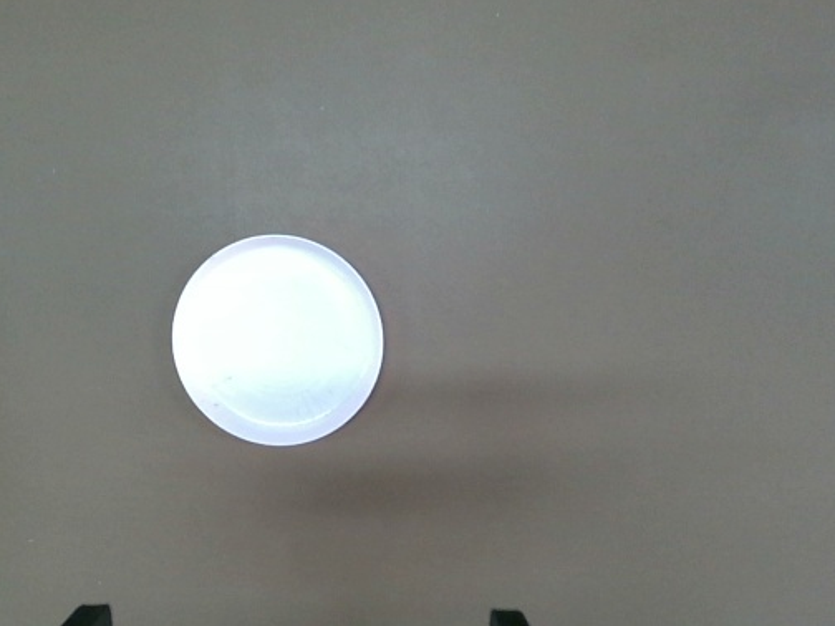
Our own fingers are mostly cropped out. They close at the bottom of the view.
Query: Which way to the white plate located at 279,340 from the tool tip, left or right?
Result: left
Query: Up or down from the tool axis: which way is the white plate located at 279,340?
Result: up
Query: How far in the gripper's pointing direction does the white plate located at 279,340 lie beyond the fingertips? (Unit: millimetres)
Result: 415
